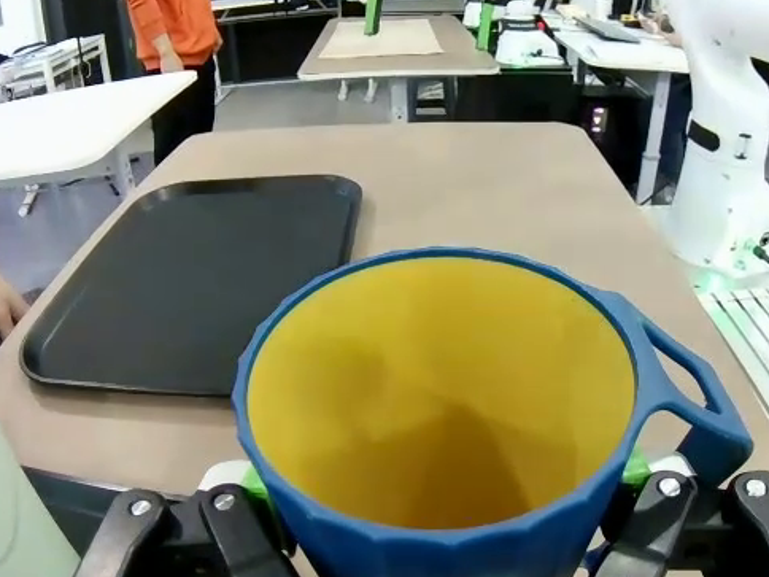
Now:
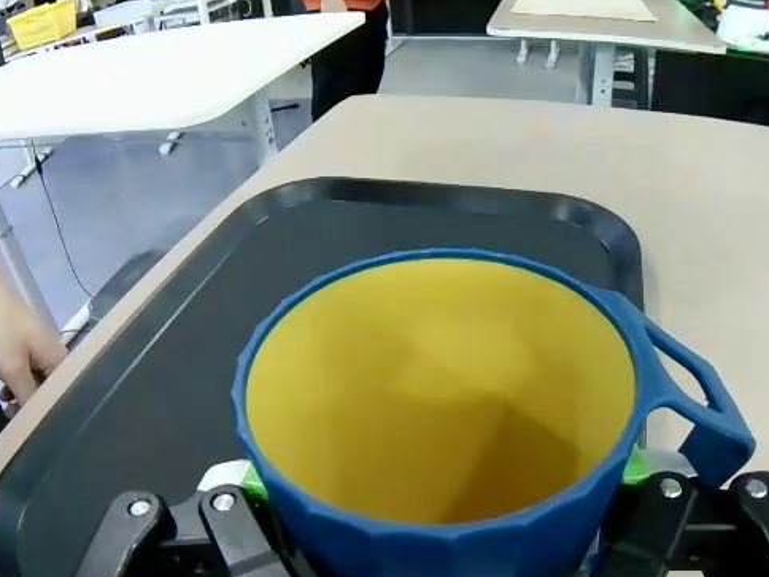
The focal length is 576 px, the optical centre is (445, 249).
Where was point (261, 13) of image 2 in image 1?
[100, 74]
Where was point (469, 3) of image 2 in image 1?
[291, 49]
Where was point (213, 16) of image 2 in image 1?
[57, 80]
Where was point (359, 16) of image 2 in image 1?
[194, 74]
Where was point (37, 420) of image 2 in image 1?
[37, 317]
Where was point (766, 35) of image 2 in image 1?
[538, 52]
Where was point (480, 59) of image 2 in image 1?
[301, 100]
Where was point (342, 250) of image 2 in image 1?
[198, 216]
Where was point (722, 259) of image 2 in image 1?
[417, 195]
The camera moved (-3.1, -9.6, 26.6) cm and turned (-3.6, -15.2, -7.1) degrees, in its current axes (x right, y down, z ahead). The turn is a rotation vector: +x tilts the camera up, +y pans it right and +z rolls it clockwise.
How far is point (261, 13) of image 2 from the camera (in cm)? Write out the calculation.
Same point in image 1: (100, 74)
Lens distortion: too large to triangulate
Estimated depth ≈ 357.9 cm
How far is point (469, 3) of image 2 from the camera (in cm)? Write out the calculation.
Same point in image 1: (291, 49)
Lens distortion: too large to triangulate
Estimated depth ≈ 389.4 cm
